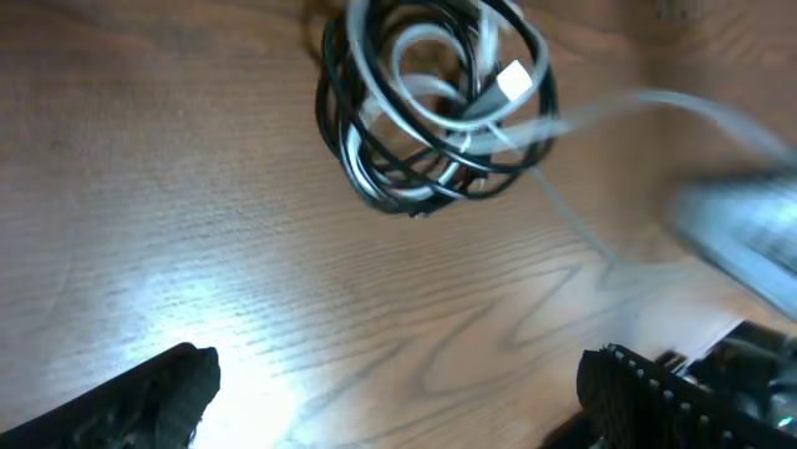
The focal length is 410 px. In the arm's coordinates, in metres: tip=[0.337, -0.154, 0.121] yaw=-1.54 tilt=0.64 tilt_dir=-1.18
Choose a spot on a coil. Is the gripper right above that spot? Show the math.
Coil: at (430, 114)
Spot straight below the gripper: (247, 239)
Offset right in the image: about 0.095 m
Offset up in the image: about 0.062 m
Image right, in the arm's axes = (cos(yaw), sin(yaw)) = (cos(-1.54), sin(-1.54)) = (0.031, -1.000)
Image up, in the arm's axes = (-sin(yaw), cos(yaw)) = (1.000, 0.031)
Move = offset right * image right + offset up * image up = 0.095 * (0.031, -1.000) + 0.062 * (1.000, 0.031) = (0.065, -0.093) m
Target = tip + move = (0.337, -0.154) + (0.065, -0.093) = (0.402, -0.247) m
Length of the move = sqrt(0.065^2 + (-0.093)^2) = 0.113 m
Lined up (within 0.02 m)? 0.113 >= 0.02, so no
